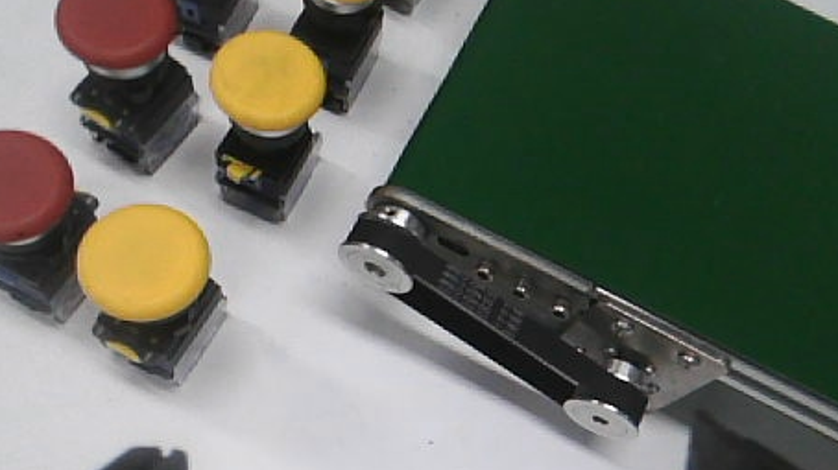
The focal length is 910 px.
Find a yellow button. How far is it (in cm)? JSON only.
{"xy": [144, 260], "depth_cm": 27.6}
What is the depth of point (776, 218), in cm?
32.3
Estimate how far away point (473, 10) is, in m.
0.422
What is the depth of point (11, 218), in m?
0.276
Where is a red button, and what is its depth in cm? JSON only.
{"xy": [4, 185], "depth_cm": 27.9}
